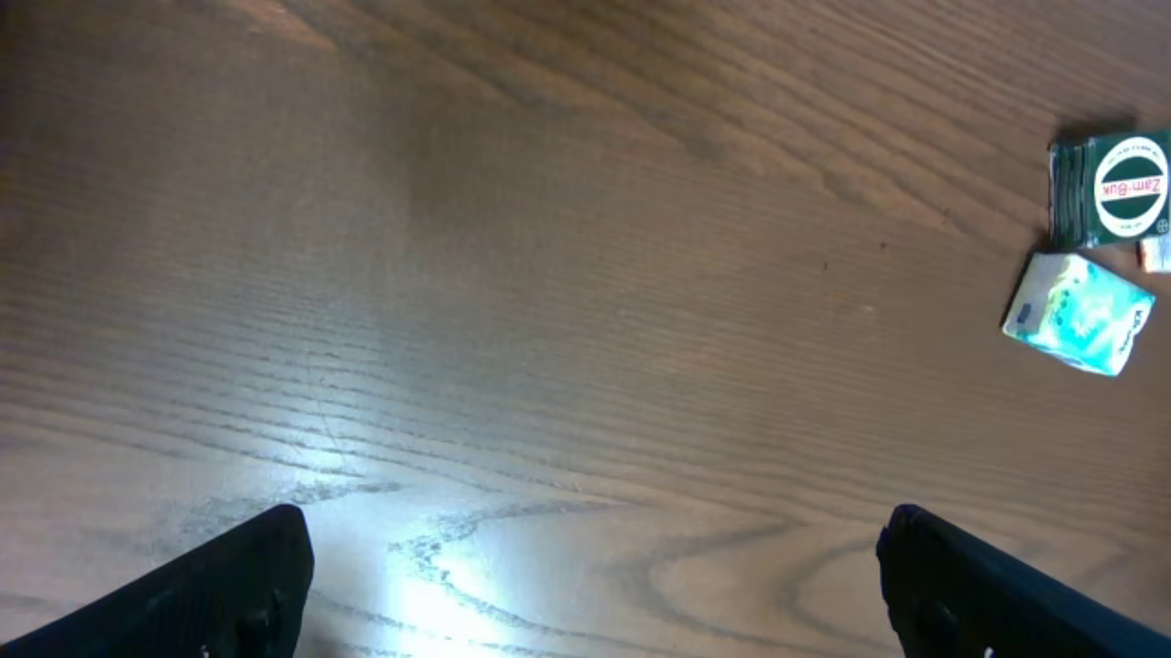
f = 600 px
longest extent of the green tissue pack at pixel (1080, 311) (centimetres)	8
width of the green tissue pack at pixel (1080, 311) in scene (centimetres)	6
